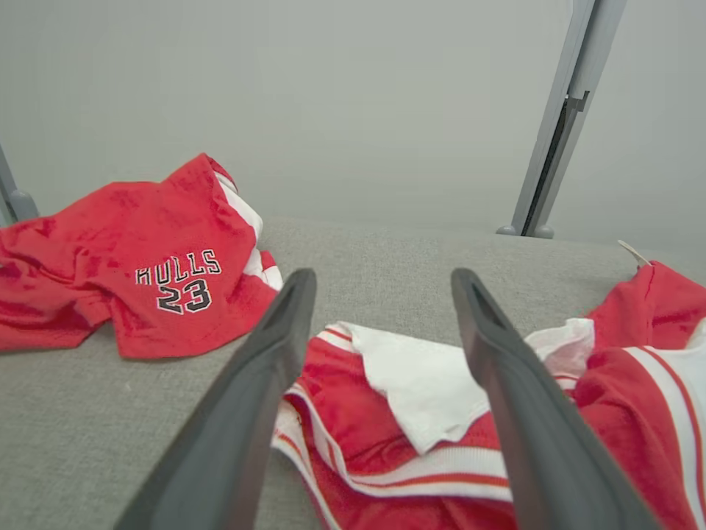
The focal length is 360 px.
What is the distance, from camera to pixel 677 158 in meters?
0.600

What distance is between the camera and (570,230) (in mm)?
697

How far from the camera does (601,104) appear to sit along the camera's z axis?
58.0cm

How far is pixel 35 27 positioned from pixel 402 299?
75.8cm

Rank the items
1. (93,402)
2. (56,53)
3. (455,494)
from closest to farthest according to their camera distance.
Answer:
(455,494), (93,402), (56,53)

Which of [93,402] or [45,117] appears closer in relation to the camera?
[93,402]

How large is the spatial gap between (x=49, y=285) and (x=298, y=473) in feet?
0.657

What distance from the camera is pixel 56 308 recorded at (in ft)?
0.758

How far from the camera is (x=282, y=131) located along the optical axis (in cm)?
65.9

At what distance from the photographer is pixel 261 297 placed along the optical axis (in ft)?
0.864

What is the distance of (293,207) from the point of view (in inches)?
28.58

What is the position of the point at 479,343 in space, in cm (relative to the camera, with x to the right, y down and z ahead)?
(2.9, 1.8, 7.8)

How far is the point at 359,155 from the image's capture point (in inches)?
26.18

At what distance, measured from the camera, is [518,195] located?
66.9 centimetres

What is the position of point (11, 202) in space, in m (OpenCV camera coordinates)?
(-0.674, -0.125, 0.762)

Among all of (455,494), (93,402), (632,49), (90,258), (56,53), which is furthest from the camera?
(56,53)

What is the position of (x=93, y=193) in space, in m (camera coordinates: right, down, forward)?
(-0.247, -0.068, 0.369)

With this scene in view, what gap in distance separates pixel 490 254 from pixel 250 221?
0.759ft

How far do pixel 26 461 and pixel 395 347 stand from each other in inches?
7.46

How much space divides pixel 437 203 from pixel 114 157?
0.610 m

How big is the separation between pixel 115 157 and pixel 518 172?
2.461 ft

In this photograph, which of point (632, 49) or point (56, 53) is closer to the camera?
point (632, 49)

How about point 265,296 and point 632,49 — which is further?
point 632,49
